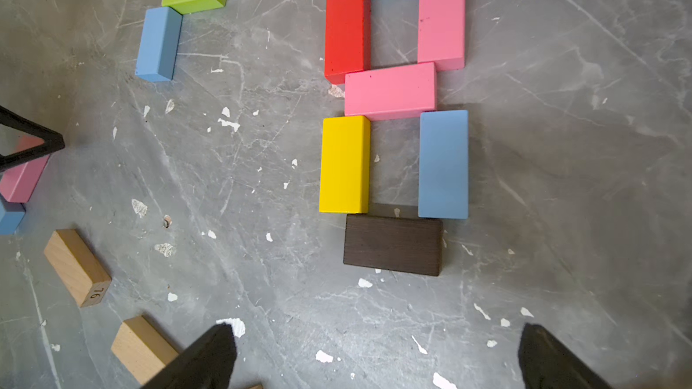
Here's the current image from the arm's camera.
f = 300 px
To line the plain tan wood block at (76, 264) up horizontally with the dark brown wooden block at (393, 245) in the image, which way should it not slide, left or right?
left

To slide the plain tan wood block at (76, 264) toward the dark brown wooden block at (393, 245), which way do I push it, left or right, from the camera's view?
right

